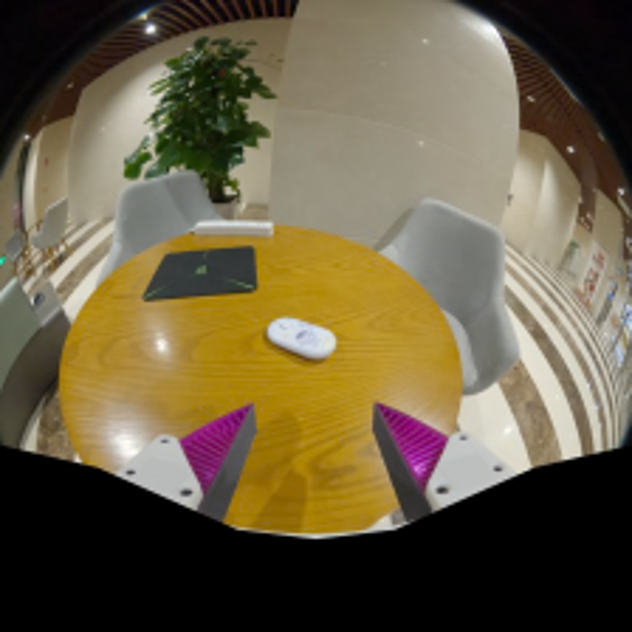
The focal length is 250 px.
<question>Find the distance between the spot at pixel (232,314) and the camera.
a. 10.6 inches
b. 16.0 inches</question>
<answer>b</answer>
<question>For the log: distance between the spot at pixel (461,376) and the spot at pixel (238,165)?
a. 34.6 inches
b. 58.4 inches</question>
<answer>b</answer>
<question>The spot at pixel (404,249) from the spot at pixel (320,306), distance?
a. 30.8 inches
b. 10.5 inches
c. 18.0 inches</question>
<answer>a</answer>
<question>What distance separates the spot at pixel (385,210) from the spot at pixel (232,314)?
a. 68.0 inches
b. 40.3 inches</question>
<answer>b</answer>
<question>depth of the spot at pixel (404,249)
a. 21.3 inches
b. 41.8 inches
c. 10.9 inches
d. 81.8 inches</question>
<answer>b</answer>
